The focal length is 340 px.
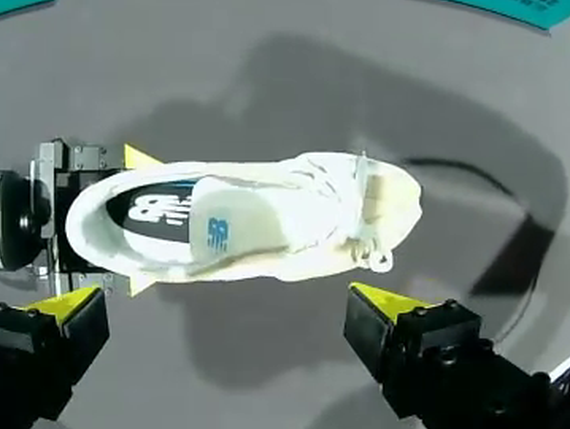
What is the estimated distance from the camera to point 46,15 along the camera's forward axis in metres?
0.257

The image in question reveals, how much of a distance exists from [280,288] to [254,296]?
0.083 feet

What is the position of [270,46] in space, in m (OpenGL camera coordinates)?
(-0.010, 0.166, -0.307)

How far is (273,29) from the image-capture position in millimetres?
307

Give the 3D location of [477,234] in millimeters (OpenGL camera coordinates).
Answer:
(236, -31, -364)

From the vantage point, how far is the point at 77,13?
0.869 feet

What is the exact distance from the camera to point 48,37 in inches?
10.25

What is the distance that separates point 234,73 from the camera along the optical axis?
0.302 m

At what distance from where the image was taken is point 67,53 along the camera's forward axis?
267 mm

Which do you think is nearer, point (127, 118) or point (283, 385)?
point (127, 118)

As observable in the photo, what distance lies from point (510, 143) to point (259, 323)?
38.3 centimetres

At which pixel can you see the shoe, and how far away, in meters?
(243, 221), 0.225 meters

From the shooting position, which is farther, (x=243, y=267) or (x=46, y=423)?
(x=46, y=423)

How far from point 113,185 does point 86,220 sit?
30mm

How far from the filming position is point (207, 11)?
293 mm

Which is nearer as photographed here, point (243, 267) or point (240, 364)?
point (243, 267)

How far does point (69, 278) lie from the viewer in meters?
0.226

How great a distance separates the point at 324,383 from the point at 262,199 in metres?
0.232
